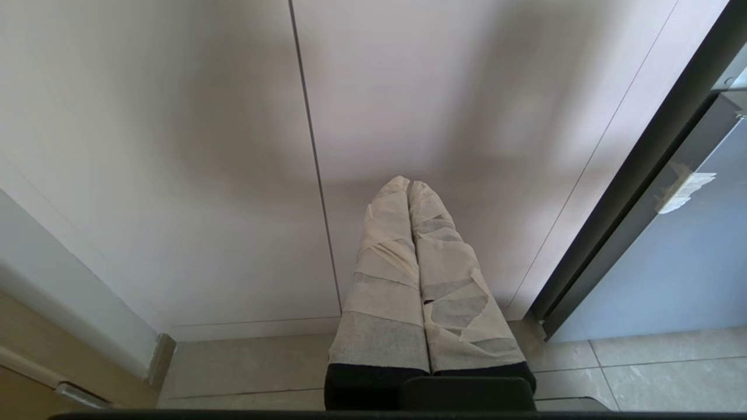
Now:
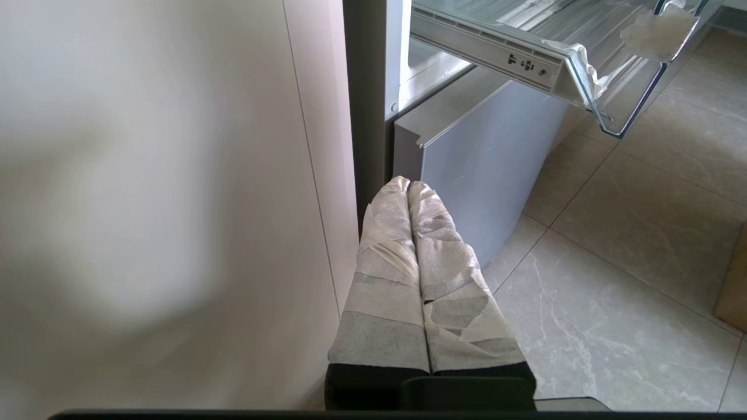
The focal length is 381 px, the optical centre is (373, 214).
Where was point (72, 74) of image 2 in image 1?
out of view
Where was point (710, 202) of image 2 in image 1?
out of view
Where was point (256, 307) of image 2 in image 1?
[431, 171]
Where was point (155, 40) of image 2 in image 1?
out of view
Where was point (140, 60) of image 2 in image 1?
out of view
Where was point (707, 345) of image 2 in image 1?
out of view
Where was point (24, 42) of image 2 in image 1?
out of view
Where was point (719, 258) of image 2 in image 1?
out of view
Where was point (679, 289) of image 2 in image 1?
out of view
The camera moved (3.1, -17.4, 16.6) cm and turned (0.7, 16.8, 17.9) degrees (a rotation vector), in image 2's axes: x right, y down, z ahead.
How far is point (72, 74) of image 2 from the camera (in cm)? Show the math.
Match in image 1: out of view, so can't triangulate
Depth by eye ≈ 21.2 cm
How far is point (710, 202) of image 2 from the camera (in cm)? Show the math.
Match in image 1: out of view, so can't triangulate
Depth by eye ≈ 137.8 cm
